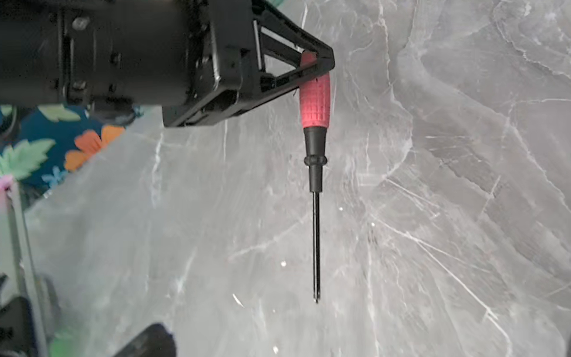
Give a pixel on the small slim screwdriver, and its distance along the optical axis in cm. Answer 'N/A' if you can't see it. (314,142), 27.5 cm
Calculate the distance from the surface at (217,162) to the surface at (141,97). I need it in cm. 31.0 cm
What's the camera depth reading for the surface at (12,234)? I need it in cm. 62.1 cm
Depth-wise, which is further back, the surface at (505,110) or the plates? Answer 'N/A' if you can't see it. N/A
